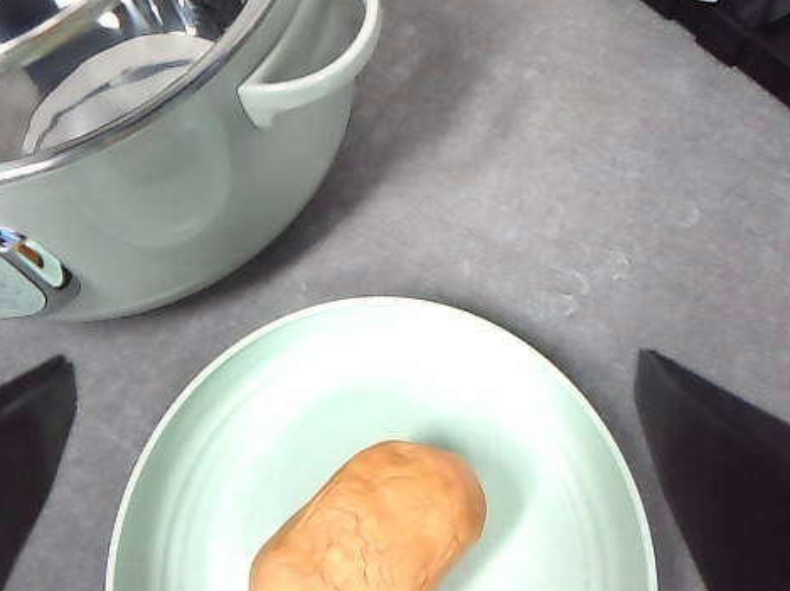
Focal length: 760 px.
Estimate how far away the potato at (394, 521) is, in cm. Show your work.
Actual size ≈ 6.8 cm
Opposite edges: (287, 521), (484, 521)
Size in the image = 484 - 287 = 197 px
Distance from the camera = focal length * actual size / size in the image = 760 * 6.8 / 197 = 26.2 cm
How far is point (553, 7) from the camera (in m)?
0.43
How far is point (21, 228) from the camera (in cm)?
27.3
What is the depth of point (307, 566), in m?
0.25
